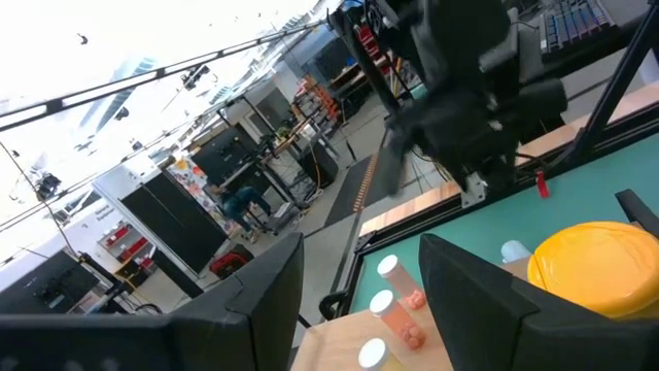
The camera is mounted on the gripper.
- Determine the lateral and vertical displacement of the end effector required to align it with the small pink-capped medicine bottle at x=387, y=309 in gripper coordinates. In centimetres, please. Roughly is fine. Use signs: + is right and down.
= 4, 16
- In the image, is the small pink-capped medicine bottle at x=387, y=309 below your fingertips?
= yes
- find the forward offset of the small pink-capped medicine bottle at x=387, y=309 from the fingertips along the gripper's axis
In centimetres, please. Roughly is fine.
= 16
